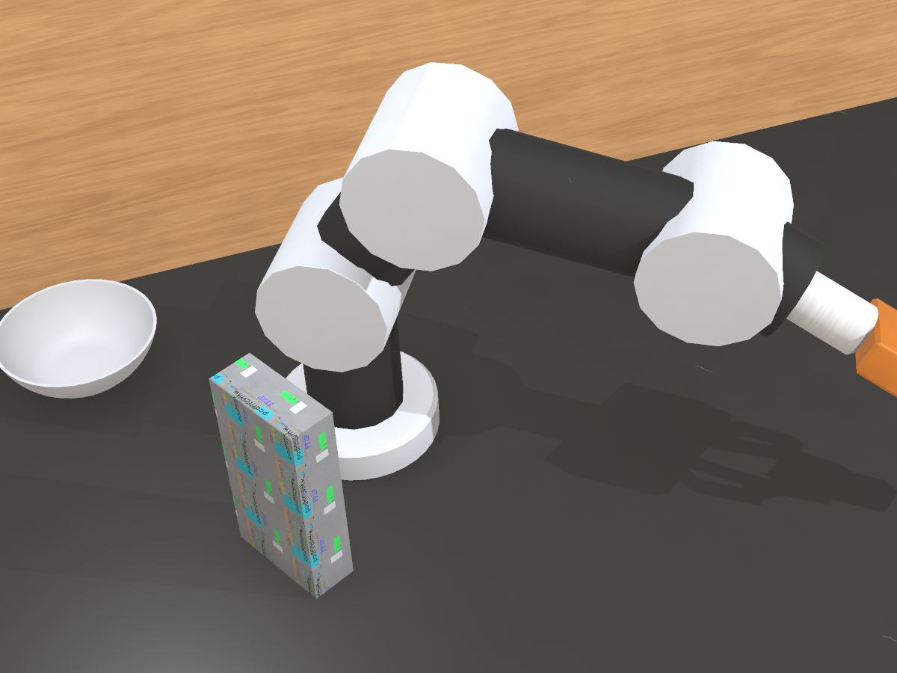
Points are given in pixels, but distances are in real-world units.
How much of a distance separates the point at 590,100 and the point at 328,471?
0.718 m

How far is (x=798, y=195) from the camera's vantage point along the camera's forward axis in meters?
1.553

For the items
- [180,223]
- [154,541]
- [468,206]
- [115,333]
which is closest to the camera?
[468,206]

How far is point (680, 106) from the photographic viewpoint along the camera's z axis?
5.691 ft

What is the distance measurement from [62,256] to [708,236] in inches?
30.74

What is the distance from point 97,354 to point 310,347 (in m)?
0.303

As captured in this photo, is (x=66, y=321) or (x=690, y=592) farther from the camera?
(x=66, y=321)

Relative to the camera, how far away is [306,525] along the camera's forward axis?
1.130 metres

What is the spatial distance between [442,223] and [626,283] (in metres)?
0.417

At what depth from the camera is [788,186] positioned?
3.811 ft

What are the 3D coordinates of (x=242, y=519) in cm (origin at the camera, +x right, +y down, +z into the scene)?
(-16.5, 14.7, 121.5)

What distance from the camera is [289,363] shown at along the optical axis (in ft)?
4.575

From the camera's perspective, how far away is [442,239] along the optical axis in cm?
109.2

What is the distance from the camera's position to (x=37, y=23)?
141.9 centimetres

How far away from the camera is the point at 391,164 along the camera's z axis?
3.473 ft

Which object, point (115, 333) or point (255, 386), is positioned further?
point (115, 333)

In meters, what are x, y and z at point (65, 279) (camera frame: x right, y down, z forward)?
(-0.407, -0.061, 1.609)

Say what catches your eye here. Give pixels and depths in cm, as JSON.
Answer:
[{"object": "bowl", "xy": [76, 337], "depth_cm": 142.6}]
